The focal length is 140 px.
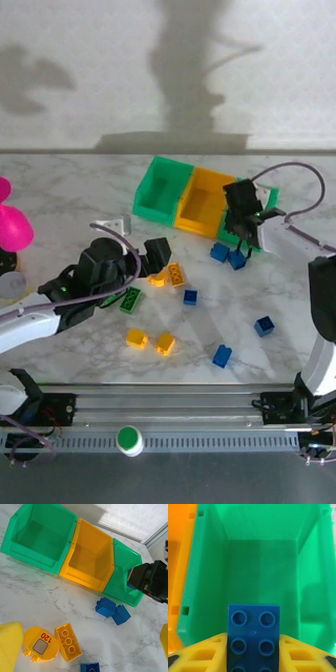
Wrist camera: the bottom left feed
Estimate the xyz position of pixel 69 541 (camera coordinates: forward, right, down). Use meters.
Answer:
(0.305, -0.033, -0.103)

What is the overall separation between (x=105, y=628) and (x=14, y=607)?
21.0 centimetres

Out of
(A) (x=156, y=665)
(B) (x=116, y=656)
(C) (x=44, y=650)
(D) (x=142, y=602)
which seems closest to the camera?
(C) (x=44, y=650)

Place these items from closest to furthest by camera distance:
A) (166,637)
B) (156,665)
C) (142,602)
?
1. (166,637)
2. (156,665)
3. (142,602)

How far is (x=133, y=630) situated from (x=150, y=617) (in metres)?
0.111

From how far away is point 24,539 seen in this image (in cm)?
34.6

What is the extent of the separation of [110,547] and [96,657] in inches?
11.09

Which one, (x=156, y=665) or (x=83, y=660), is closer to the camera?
(x=83, y=660)

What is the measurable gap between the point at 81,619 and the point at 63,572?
116 mm

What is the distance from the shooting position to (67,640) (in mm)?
268

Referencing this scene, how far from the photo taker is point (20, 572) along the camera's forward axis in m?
0.302

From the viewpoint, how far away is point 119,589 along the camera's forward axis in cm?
36.2

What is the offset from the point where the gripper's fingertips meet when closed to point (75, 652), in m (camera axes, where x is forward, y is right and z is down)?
(0.163, -0.022, 0.092)

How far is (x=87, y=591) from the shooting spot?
0.369m

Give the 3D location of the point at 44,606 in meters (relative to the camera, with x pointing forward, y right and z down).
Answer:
(0.292, -0.082, 0.039)

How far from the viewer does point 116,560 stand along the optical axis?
0.362 meters

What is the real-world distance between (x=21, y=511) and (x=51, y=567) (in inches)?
4.91

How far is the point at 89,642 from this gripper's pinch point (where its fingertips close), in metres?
0.225

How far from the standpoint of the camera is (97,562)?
1.405 feet

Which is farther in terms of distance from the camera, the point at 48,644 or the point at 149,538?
the point at 149,538

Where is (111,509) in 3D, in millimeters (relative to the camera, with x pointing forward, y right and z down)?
(543, 113, -319)

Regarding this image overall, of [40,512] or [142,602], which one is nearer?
[40,512]

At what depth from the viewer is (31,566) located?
0.322m

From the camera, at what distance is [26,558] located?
28.9 centimetres

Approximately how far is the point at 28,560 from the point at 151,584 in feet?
0.827

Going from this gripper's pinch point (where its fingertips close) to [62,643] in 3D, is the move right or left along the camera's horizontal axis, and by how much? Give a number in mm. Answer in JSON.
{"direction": "left", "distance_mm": 46}

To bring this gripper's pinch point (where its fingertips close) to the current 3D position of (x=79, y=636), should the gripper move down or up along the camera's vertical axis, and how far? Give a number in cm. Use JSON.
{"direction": "down", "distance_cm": 7.6}
